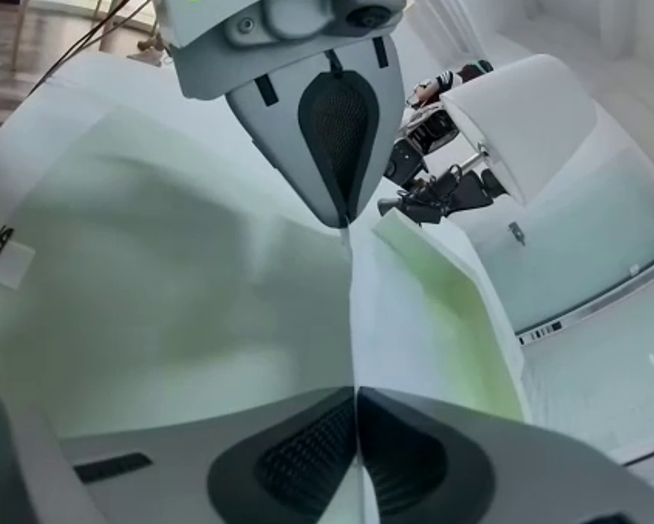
1. Could you work out the distance between the spot at (452, 159) and the spot at (376, 101)? Give it in cm. No need to be exact. Leave out the unit.
251
2. What is the distance between the camera and the spot at (286, 88)? Give it in cm. No need to be exact. Leave out the unit.
9
3. What depth does the camera see the spot at (235, 135) at? Give it in cm. No need to be exact. Leave out the unit.
25
4. Tell me: the spot at (160, 398) or the spot at (300, 427), which is nearer the camera?
spot at (300, 427)
